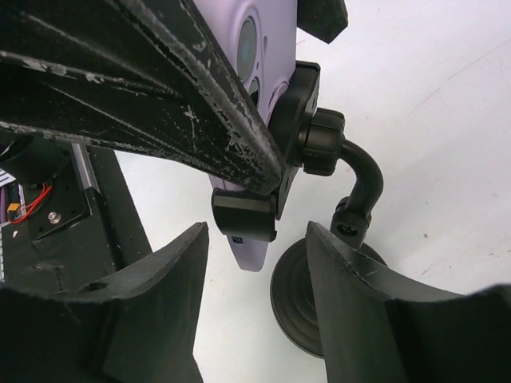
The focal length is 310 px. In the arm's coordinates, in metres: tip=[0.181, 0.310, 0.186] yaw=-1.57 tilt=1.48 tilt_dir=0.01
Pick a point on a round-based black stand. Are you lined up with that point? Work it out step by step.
Round-based black stand: pixel (291, 294)
Where the gripper would land if lowered vertically: (285, 309)
Offset right in the picture ~ 0.006 m
Offset up in the picture ~ 0.014 m
Picture right, in the arm's axes = (cos(yaw), sin(yaw)) = (cos(-1.57), sin(-1.57)) = (0.001, -1.000)
Picture up, in the arm's axes = (-sin(yaw), cos(yaw)) = (1.000, 0.001)
Move = offset right * picture right + offset up * picture up = 0.006 * (0.001, -1.000) + 0.014 * (1.000, 0.001) = (0.014, -0.006) m
New position = tip + move = (0.181, 0.310) + (0.014, -0.006) = (0.195, 0.304) m
Length of the move = sqrt(0.014**2 + (-0.006)**2) = 0.015 m
Lined up (within 0.02 m)? 0.015 < 0.02, so yes
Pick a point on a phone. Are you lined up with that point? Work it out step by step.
Phone: pixel (254, 31)
Where the gripper would land if lowered vertically: (285, 309)
Offset right in the picture ~ 0.013 m (measured in the arm's xy plane; from this camera angle, the point appears left of the landing spot)
Offset up in the picture ~ 0.019 m
Picture right, in the arm's axes = (cos(yaw), sin(yaw)) = (cos(-1.57), sin(-1.57)) = (0.001, -1.000)
Picture up, in the arm's axes = (-sin(yaw), cos(yaw)) = (1.000, 0.001)
Move = offset right * picture right + offset up * picture up = 0.013 * (0.001, -1.000) + 0.019 * (1.000, 0.001) = (0.019, -0.013) m
New position = tip + move = (0.181, 0.310) + (0.019, -0.013) = (0.200, 0.297) m
Length of the move = sqrt(0.019**2 + (-0.013)**2) = 0.023 m
Lined up (within 0.02 m)? 0.023 >= 0.02, so no
